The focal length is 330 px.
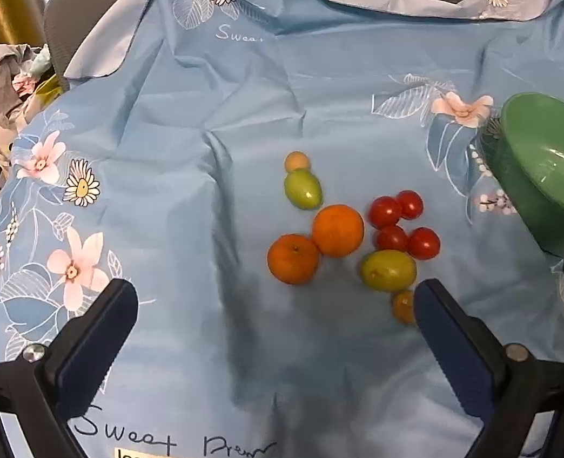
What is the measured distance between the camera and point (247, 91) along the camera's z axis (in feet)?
1.273

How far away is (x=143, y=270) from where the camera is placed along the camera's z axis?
0.293 metres

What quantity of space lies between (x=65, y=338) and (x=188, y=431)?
0.187m

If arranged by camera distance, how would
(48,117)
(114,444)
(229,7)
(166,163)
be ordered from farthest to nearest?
(229,7)
(48,117)
(166,163)
(114,444)

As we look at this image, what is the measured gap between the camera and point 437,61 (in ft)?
1.462

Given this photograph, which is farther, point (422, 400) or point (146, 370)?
point (146, 370)

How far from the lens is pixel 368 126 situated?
36.5 centimetres

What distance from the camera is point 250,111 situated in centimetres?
36.8

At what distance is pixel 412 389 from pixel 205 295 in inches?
6.86

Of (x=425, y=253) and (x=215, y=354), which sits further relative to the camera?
(x=425, y=253)

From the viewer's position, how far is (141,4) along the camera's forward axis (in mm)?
443

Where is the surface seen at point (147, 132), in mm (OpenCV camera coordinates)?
(-162, -113, 363)

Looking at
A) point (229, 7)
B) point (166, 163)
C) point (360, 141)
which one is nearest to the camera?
point (166, 163)

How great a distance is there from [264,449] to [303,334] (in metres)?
0.098

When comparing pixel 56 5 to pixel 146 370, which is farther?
pixel 56 5

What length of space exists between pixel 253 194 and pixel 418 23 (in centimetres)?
51.3

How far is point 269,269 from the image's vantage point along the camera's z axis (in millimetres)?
289

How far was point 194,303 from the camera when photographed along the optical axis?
270 mm

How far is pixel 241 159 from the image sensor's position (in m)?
0.362

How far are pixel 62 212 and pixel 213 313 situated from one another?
0.738 feet

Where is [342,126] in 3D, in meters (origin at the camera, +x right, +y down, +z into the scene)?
(0.070, -0.117, 0.364)

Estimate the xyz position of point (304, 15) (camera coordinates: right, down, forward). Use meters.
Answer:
(0.042, -0.376, 0.498)

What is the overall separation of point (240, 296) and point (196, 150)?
0.521ft
